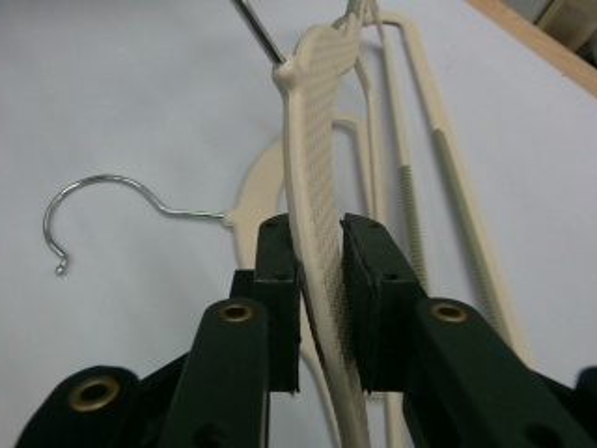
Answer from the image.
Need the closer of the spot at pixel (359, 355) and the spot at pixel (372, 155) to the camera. spot at pixel (359, 355)
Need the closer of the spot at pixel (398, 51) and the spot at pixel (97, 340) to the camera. spot at pixel (97, 340)
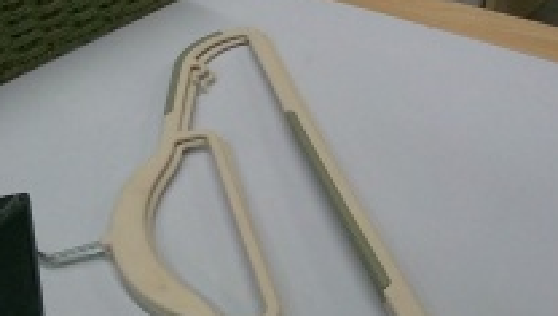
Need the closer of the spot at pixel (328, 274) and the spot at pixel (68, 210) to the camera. spot at pixel (328, 274)
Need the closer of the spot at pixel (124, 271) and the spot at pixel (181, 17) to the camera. spot at pixel (124, 271)
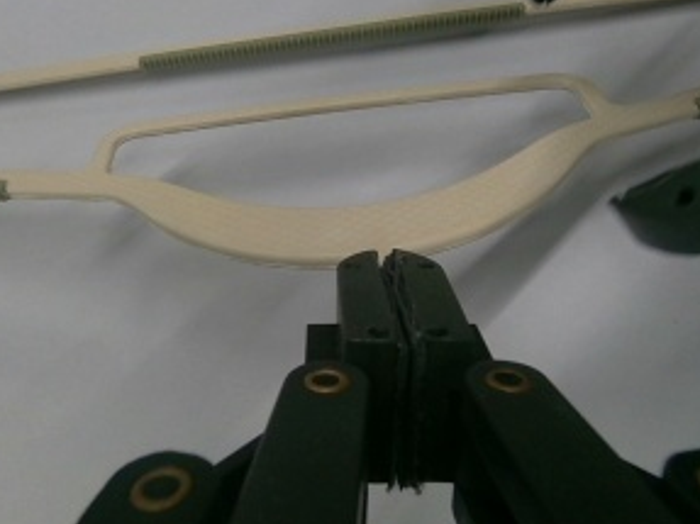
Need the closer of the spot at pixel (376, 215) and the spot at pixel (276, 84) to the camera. spot at pixel (376, 215)
